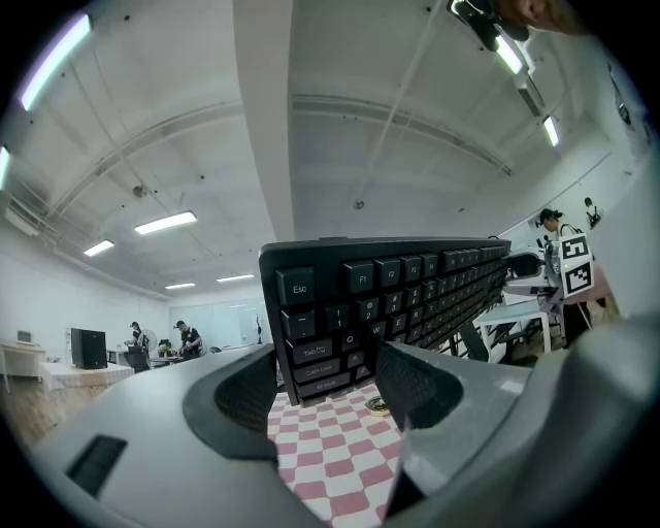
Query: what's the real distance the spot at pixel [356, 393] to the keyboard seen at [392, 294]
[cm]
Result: 98.1
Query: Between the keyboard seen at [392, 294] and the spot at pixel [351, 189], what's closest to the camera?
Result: keyboard seen at [392, 294]
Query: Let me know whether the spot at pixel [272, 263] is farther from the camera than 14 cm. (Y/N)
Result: N.
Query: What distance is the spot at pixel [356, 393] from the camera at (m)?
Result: 0.750
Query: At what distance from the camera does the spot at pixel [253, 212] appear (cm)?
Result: 333.7
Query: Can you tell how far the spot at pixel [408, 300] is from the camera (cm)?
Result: 9.7
